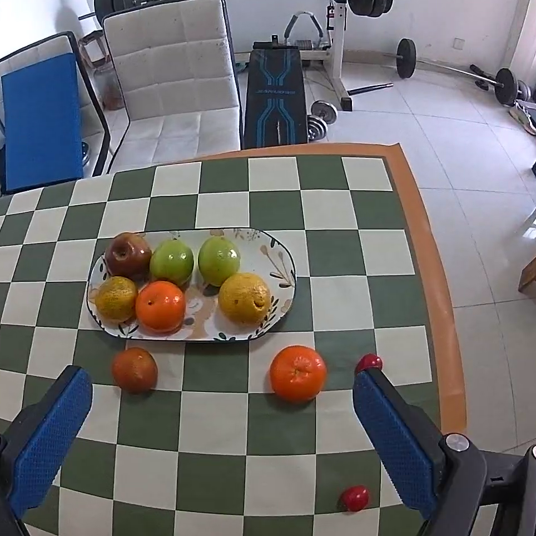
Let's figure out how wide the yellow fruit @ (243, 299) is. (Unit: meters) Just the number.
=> 0.057
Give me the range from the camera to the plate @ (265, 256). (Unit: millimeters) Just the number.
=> 447
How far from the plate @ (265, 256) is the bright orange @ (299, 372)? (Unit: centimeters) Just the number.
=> 16.5
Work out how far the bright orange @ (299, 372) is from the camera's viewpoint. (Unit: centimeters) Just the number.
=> 34.2
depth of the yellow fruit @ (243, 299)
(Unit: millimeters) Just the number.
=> 369
